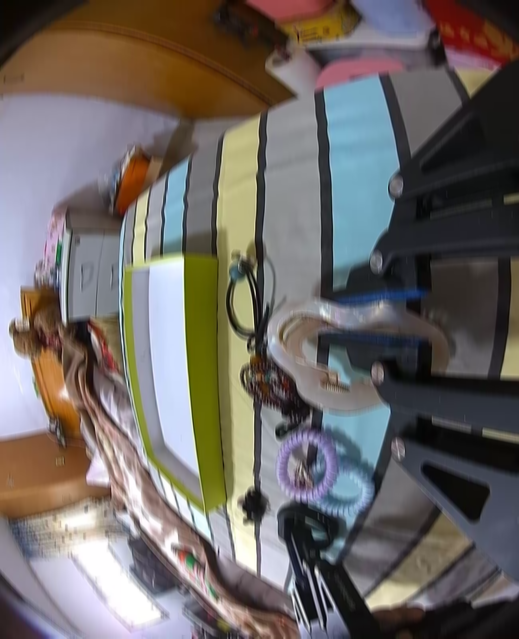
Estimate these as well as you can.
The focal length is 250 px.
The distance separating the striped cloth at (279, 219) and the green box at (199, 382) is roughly 141 mm.
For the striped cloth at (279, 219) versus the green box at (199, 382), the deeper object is the green box.
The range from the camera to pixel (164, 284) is 259 mm.
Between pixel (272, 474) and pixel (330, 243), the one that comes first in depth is pixel (330, 243).
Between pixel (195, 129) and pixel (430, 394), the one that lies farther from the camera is pixel (195, 129).
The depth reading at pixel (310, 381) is 124 mm.
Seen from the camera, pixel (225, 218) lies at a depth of 189 mm.
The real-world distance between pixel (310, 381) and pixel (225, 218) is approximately 145 mm.
